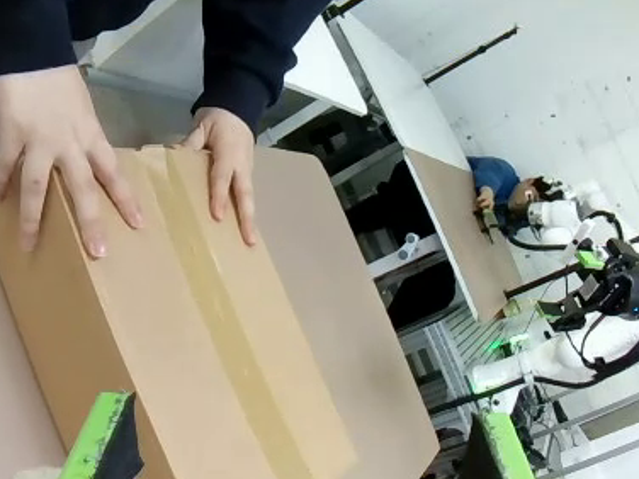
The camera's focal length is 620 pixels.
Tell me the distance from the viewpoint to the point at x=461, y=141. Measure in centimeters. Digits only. 329
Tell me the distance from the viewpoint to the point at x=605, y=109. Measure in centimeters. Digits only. 296
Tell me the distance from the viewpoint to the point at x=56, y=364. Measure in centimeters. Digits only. 44
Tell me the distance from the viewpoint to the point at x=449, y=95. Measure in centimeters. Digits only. 329
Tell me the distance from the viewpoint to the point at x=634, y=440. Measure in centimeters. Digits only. 178
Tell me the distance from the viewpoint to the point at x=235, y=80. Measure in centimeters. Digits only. 64
